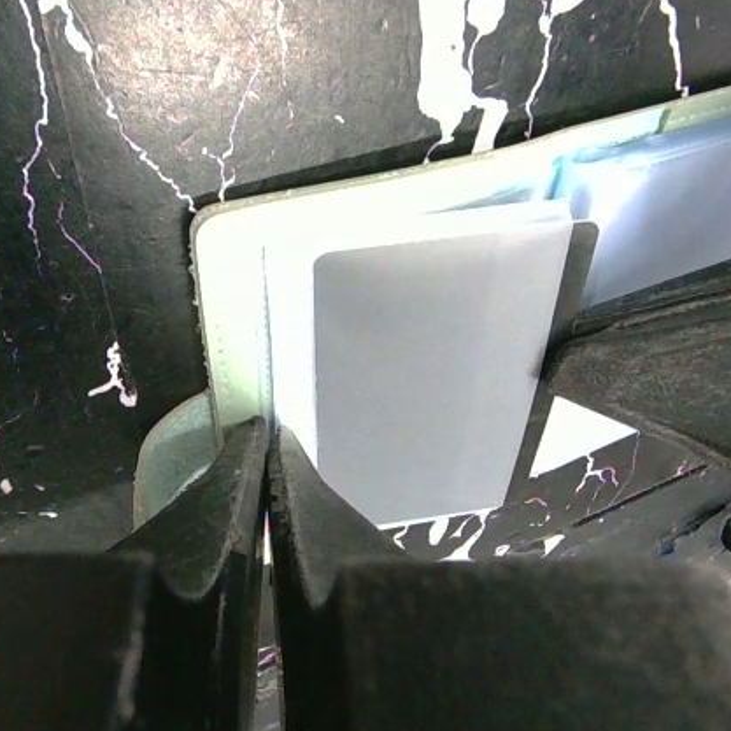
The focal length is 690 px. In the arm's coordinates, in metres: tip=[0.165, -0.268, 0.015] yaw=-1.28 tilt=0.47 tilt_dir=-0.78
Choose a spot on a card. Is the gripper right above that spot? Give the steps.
Card: pixel (428, 361)
Going straight down, the gripper lands at: (257, 423)
Gap right in the image ≈ 0.033 m
Gap up in the image ≈ 0.016 m
Image right, in the arm's axes = (cos(yaw), sin(yaw)) = (cos(-1.28), sin(-1.28)) = (0.287, -0.958)
Image up, in the arm's axes = (-sin(yaw), cos(yaw)) = (0.958, 0.287)
Move = gap right × image right + gap up × image up = 0.033 × (0.287, -0.958) + 0.016 × (0.958, 0.287) = (0.025, -0.027) m
New position = tip + move = (0.165, -0.268) + (0.025, -0.027) = (0.190, -0.295) m
Distance to move = √(0.025² + (-0.027)²) = 0.037 m
Lined up (within 0.02 m)? 0.037 ≥ 0.02, so no
